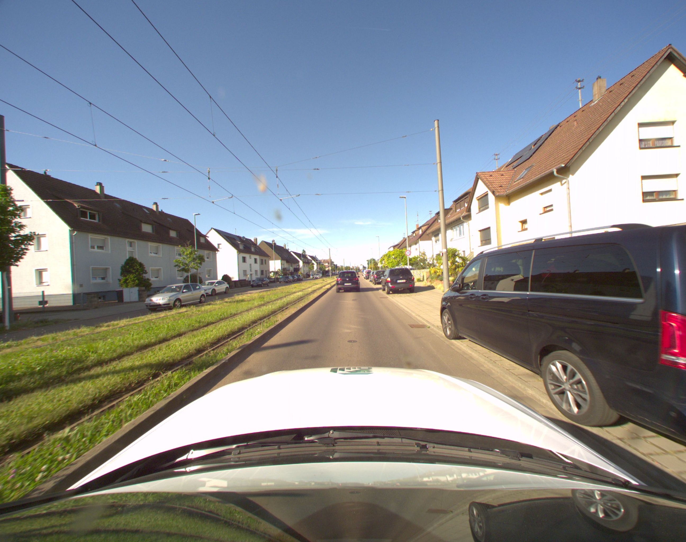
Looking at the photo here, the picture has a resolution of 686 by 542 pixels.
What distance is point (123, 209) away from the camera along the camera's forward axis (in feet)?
98.6

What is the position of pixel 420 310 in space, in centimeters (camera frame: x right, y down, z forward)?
(275, 155, 972)

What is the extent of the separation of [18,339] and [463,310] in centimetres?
1366

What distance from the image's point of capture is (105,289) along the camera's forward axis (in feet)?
77.9

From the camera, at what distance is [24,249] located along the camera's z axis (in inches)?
422

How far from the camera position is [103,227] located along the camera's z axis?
950 inches

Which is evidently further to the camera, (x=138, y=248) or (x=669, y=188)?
(x=138, y=248)

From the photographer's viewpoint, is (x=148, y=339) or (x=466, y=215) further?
(x=466, y=215)

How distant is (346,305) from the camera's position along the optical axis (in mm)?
11906

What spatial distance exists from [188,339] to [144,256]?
29224 millimetres

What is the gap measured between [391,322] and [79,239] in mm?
28015

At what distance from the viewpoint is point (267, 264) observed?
2679 inches

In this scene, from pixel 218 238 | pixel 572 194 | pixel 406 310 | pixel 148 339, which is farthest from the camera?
pixel 218 238

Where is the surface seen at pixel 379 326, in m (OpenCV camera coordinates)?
(0.91, 1.61, 7.38)

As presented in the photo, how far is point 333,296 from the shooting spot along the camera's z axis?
16649 millimetres

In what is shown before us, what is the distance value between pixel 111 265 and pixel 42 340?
72.8ft

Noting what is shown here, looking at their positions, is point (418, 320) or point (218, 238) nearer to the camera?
point (418, 320)

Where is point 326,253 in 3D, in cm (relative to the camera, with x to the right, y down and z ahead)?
(-517, -369, 6157)

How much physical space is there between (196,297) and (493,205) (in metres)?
21.6

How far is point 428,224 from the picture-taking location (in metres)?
46.2

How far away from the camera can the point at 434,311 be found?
927 centimetres

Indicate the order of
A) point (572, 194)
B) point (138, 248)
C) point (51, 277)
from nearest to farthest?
point (572, 194) < point (51, 277) < point (138, 248)

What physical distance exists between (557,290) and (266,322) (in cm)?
716
